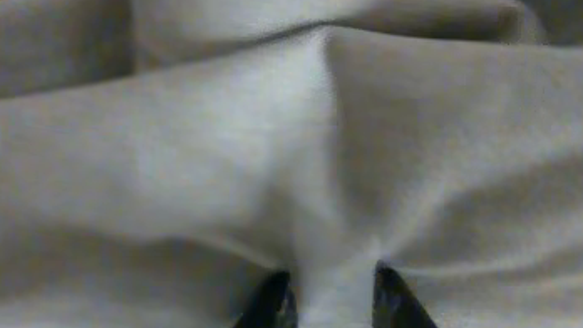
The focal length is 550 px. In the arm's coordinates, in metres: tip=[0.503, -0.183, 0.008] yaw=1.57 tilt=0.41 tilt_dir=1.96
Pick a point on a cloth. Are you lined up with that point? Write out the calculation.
Cloth: at (468, 56)
Going straight down, the gripper lands at: (315, 267)
Error right in the picture ~ 0.034 m
Error up in the picture ~ 0.038 m
Picture right, in the arm's axes = (cos(yaw), sin(yaw)) = (cos(1.57), sin(1.57)) = (0.001, 1.000)
Picture up, in the arm's axes = (-sin(yaw), cos(yaw)) = (-1.000, 0.001)
Move = error right * picture right + error up * picture up = 0.034 * (0.001, 1.000) + 0.038 * (-1.000, 0.001) = (-0.038, 0.034) m
New position = tip + move = (0.503, -0.183) + (-0.038, 0.034) = (0.465, -0.149) m
Length of the move = sqrt((-0.038)**2 + 0.034**2) = 0.051 m
Lined up (within 0.02 m)? 0.051 >= 0.02, so no
